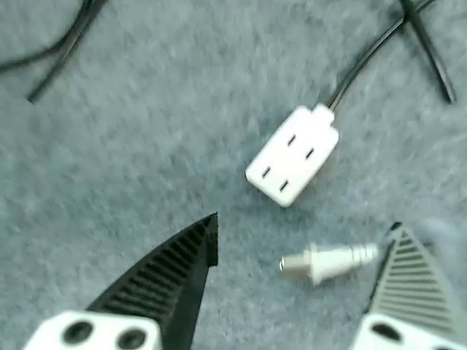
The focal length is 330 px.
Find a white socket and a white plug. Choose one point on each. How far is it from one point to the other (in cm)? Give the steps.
White socket: at (292, 165), depth: about 17.3 cm
White plug: at (329, 262), depth: about 17.8 cm
Difference across the image: about 5.6 cm
Depth difference = 17.8 - 17.3 = 0.5 cm
Total distance = sqrt(difference across the image^2 + depth difference^2) = sqrt(5.6^2 + 0.5^2) = 5.6 cm
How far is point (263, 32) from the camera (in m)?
0.186
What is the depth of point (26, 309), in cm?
22.0
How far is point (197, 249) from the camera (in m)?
0.110
